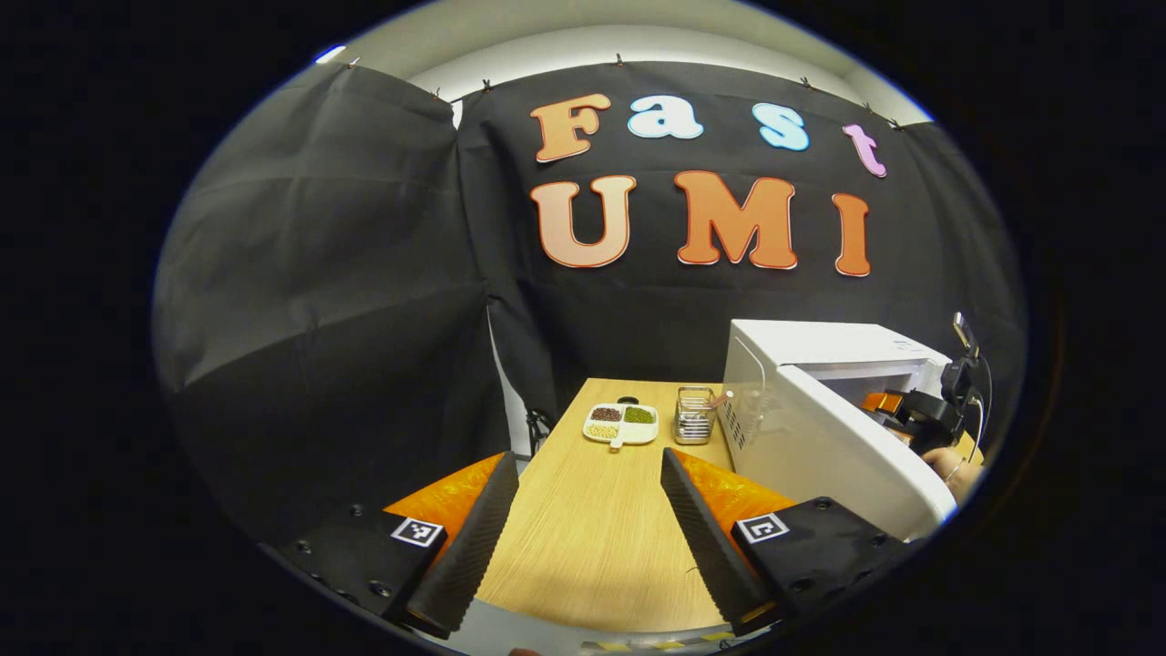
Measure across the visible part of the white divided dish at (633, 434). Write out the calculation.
Actual size: about 16.3 cm
Edge pixels: (583, 426), (658, 426)
Size in the image = 658 - 583 = 75 px
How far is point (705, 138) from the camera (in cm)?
63.8
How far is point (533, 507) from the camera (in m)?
0.383
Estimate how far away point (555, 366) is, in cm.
115.2
